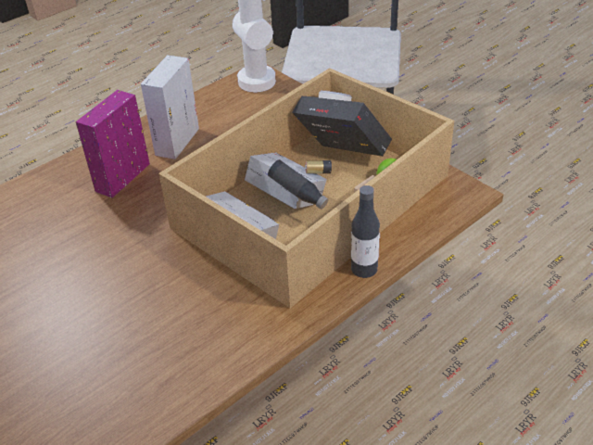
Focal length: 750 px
The range from the camera to the bottle @ <365, 235> is 1.60 metres.
Between pixel <3, 155> and the box @ <343, 125>, the object deeper in the scene is pixel <3, 155>.
The distance between the camera and pixel <274, 186> comes out to 1.84 metres.
Comparing pixel <446, 344> with pixel <172, 158>, the object at greater depth is pixel <446, 344>.
Taking depth into account, the box @ <343, 125> and the bottle @ <365, 235> are 0.38 metres apart.
The depth of pixel <250, 202> is 1.90 metres.
